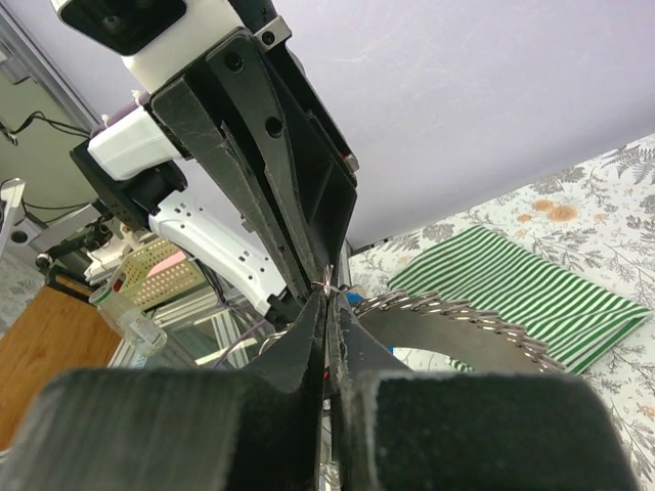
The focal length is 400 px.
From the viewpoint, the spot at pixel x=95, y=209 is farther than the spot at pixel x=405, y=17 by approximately 126 millimeters.
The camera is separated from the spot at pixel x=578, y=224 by 587 millimeters.
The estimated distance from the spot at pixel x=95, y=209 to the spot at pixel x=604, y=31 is 938 millimeters.
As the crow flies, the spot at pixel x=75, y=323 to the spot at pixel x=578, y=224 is 2339 millimeters.
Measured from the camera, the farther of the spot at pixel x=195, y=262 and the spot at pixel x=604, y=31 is the spot at pixel x=195, y=262.
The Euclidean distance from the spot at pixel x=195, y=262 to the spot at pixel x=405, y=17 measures 607 millimeters.
